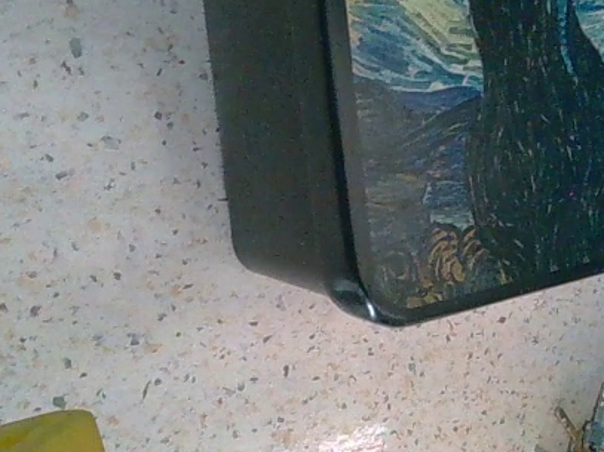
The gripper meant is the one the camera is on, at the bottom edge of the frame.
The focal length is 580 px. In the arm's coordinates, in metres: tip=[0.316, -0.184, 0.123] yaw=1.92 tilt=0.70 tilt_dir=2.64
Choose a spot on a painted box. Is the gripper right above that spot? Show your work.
Painted box: pixel (552, 82)
Spot straight below the gripper: (184, 327)
Offset right in the picture ≈ 0.072 m
Offset up in the picture ≈ 0.071 m
Picture right, in the arm's axes = (cos(yaw), sin(yaw)) = (cos(1.92), sin(1.92)) = (-0.342, 0.940)
Picture up, in the arm's axes = (-sin(yaw), cos(yaw)) = (-0.940, -0.342)
Move = offset right × picture right + offset up × picture up = 0.072 × (-0.342, 0.940) + 0.071 × (-0.940, -0.342) = (-0.091, 0.043) m
New position = tip + move = (0.316, -0.184) + (-0.091, 0.043) = (0.225, -0.141) m
Length of the move = √((-0.091)² + 0.043²) = 0.101 m
Lined up (within 0.02 m)? 0.101 ≥ 0.02, so no
